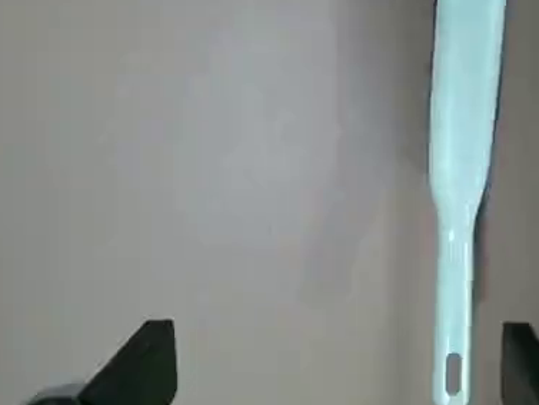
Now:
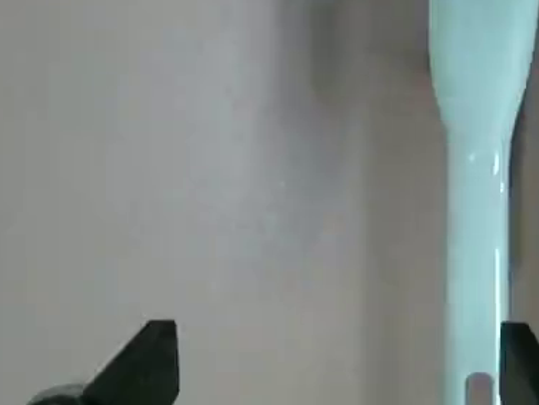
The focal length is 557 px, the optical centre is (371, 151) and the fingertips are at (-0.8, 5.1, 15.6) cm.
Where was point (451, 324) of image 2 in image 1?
[438, 327]
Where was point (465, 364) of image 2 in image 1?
[445, 348]
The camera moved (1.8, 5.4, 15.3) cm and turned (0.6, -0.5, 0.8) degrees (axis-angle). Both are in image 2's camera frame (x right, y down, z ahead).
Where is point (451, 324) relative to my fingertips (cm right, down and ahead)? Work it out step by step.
Match in image 1: (438, 327)
Lens distortion: small, but there's too little parallax to triangulate reliably
Depth by eye ≈ 24.0 cm
Right of the camera = (x − centre x) × depth ÷ focal length = (451 − 371) × 24.0 ÷ 557 = 3.4 cm
Down from the camera = (y − centre y) × depth ÷ focal length = (324 − 151) × 24.0 ÷ 557 = 7.5 cm
From the fingertips = (right, down, depth) − fingertips = (3.4, 7.5, 24.0) − (-0.8, 5.1, 15.6) = (4.2, 2.4, 8.4) cm
If I closed now, would that point be between the fingertips? no
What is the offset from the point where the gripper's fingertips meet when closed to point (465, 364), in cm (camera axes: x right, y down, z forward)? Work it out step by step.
Match in image 1: (445, 348)
Lens distortion: small, but there's too little parallax to triangulate reliably
Depth by eye ≈ 24.1 cm
Right of the camera = (x − centre x) × depth ÷ focal length = (465 − 371) × 24.1 ÷ 557 = 4.1 cm
Down from the camera = (y − centre y) × depth ÷ focal length = (364 − 151) × 24.1 ÷ 557 = 9.2 cm
From the fingertips = (right, down, depth) − fingertips = (4.1, 9.2, 24.1) − (-0.8, 5.1, 15.6) = (4.9, 4.1, 8.5) cm
If I closed now, would that point be between the fingertips? no
